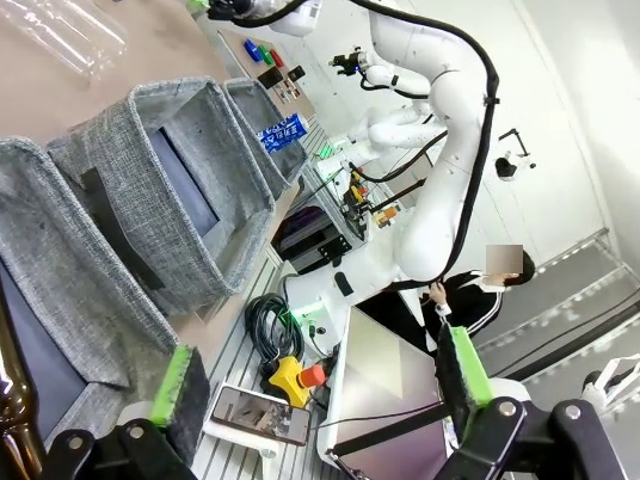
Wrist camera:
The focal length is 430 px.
> Between pixel [620, 147] and pixel [271, 385], which is at greater depth?
Pixel [620, 147].
> How far is pixel [531, 201] from me, looking through this camera, in metres?
3.48 meters.
> i need the depth for pixel [570, 265]
(in metres)
3.50 meters.
> At what distance from the camera does pixel [561, 13] appear, in metres?
2.28 meters.
